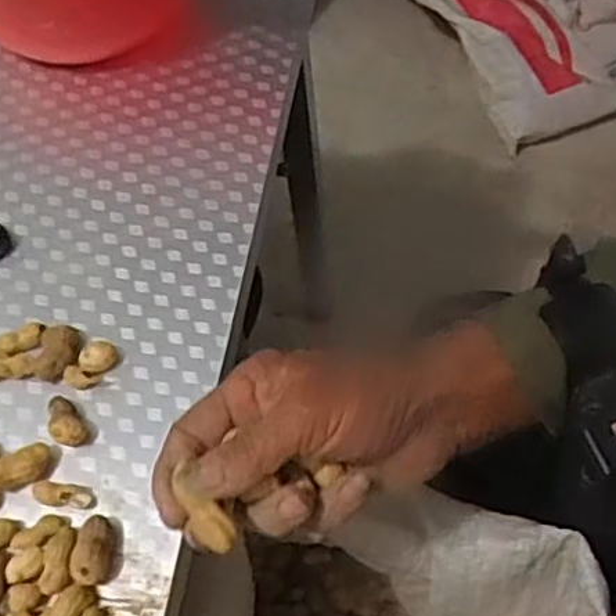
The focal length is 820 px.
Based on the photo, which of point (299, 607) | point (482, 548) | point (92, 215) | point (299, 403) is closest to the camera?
point (299, 403)

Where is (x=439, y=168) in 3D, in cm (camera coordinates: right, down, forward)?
(19.4, -20.2, 119.7)

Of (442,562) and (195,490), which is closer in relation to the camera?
(195,490)

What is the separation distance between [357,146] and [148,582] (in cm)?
88.7

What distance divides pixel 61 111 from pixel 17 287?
5.23 inches

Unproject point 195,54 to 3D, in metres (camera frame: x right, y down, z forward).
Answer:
(-0.074, -0.170, 0.568)

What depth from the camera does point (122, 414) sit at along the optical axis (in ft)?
1.415

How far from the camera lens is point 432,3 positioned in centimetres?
125.1

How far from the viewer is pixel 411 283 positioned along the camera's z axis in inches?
43.88

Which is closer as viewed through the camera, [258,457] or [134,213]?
[258,457]

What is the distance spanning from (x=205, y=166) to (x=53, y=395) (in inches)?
6.63

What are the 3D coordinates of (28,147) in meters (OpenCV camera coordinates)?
(-0.174, -0.099, 0.532)

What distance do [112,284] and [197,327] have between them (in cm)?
5.9

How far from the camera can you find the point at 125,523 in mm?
400

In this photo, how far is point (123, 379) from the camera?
0.441 m

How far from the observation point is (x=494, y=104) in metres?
1.198

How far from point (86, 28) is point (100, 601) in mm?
351

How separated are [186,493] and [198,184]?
0.223m

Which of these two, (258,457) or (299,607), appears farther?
(299,607)

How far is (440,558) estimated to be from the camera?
460mm

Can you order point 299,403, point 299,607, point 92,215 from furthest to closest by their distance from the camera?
point 299,607, point 92,215, point 299,403

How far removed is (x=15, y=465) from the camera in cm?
40.7

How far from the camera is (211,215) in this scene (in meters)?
0.494
